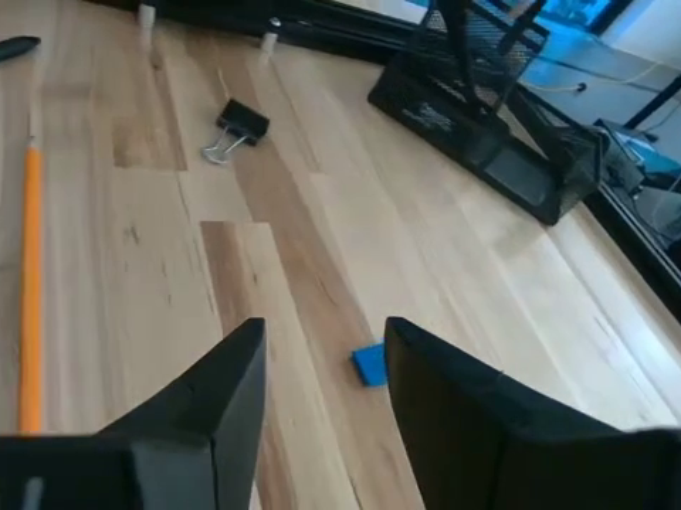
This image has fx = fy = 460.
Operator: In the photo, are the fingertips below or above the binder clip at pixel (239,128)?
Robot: below
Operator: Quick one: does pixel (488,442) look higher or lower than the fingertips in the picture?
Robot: lower
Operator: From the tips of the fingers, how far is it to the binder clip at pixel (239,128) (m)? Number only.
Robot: 0.237
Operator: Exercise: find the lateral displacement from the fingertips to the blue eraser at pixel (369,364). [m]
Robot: right 0.031
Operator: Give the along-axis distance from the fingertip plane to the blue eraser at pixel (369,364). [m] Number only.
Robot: 0.111
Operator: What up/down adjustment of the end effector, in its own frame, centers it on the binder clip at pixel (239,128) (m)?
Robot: up 0.026
